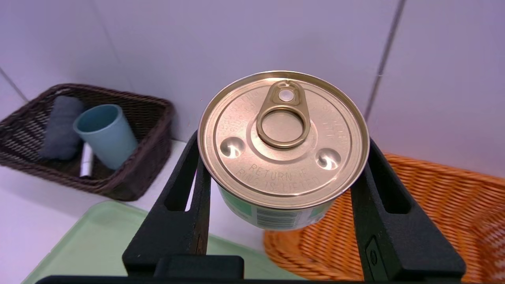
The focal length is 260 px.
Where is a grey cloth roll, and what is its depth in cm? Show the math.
Position in the image: (61, 126)
Opposite edges: (57, 160), (69, 96)
Span in the image = √((69 - 57)² + (160 - 96)²) = 65 px
Physical span ≈ 12.7 cm
Distance from the camera = focal length · physical span / span in the image = 260 · 12.7 / 65 = 50.8 cm
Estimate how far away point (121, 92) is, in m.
0.492
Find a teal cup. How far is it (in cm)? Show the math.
Position in the image: (104, 133)
Opposite edges: (91, 148), (126, 118)
Span in the image = √((126 - 91)² + (148 - 118)²) = 46 px
Physical span ≈ 7.4 cm
Distance from the camera = focal length · physical span / span in the image = 260 · 7.4 / 46 = 41.8 cm
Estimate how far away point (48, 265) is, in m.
0.372
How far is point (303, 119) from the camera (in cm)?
10.1
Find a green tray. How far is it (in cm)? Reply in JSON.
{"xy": [90, 241], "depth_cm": 39.5}
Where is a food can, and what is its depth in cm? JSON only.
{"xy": [283, 142], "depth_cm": 9.7}
